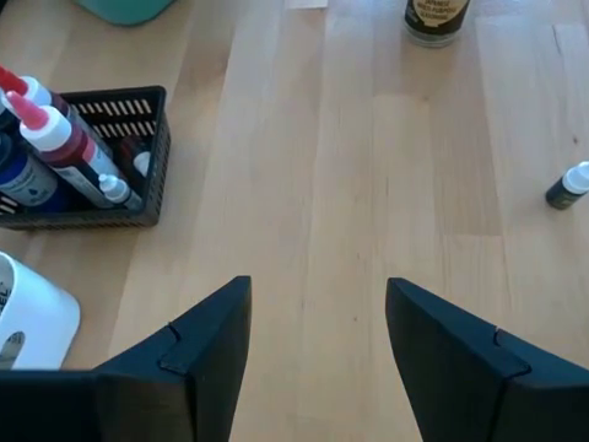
Which is the more distant of the spot at x=334, y=116 and the spot at x=302, y=308? -> the spot at x=334, y=116
Now determine: the spot at x=566, y=278 or the spot at x=70, y=53, which is farther from the camera? -> the spot at x=70, y=53
how far the spot at x=255, y=348 from the spot at x=566, y=278 -> about 0.223 m
Report the point-to-point distance between the spot at x=43, y=382 and the spot at x=302, y=308. -> about 0.258 m
depth of the spot at x=255, y=348 relative to the spot at x=43, y=382, how much more -> about 0.243 m
Estimate the distance between the camera and the spot at x=470, y=241. -> about 0.297 m
Not the pixel distance, the real one: how far is the spot at x=70, y=53 from the spot at x=334, y=116? -> about 0.296 m
